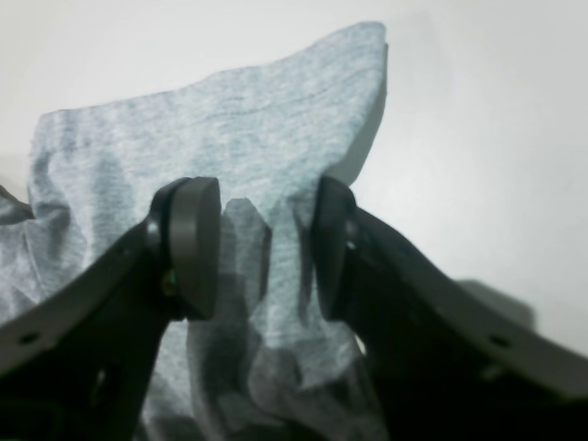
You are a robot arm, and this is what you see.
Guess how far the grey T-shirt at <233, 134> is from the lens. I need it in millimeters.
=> 120 millimeters
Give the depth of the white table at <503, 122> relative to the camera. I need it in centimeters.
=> 10.2 centimeters
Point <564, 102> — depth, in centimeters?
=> 9.8 centimeters
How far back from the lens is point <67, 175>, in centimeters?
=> 13.6 centimeters
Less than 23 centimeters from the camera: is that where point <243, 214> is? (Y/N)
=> Y
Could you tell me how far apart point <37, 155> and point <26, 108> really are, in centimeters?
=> 4.9 centimeters
